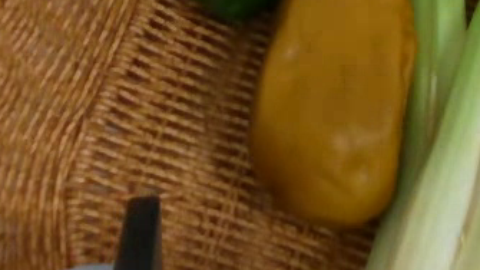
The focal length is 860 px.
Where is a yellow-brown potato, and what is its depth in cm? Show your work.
Location: (337, 72)
Opposite edges: (259, 84), (405, 105)
Span in the image = √((405 − 259)² + (105 − 84)²) = 148 px
Actual span ≈ 4.9 cm
Distance = focal length × actual span ÷ span in the image = 860 × 4.9 ÷ 148 = 28.5 cm
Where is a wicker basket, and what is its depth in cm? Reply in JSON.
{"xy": [69, 89], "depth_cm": 32.5}
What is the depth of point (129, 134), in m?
0.327
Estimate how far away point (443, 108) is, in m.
0.305
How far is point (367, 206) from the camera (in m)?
0.283
